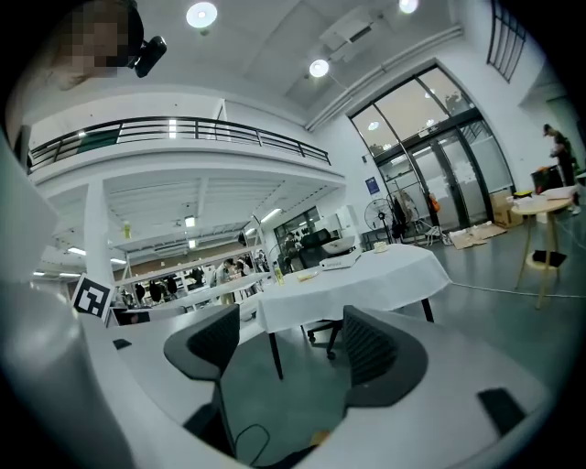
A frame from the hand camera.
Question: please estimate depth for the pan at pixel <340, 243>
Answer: 1.02 m

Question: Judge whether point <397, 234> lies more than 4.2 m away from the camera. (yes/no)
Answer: No

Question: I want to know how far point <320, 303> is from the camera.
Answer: 0.72 m

